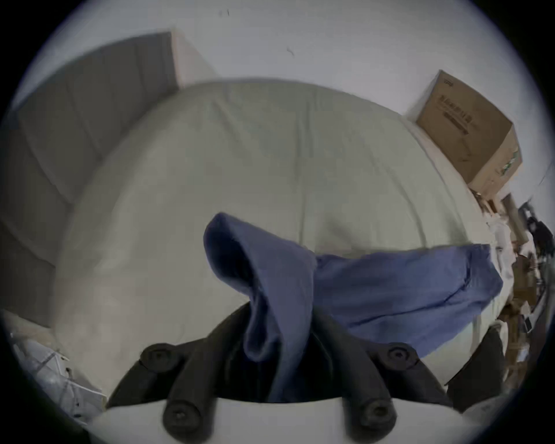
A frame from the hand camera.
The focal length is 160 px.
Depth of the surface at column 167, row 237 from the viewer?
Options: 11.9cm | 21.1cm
21.1cm
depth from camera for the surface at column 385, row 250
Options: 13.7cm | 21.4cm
21.4cm
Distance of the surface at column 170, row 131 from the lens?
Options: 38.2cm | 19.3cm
38.2cm
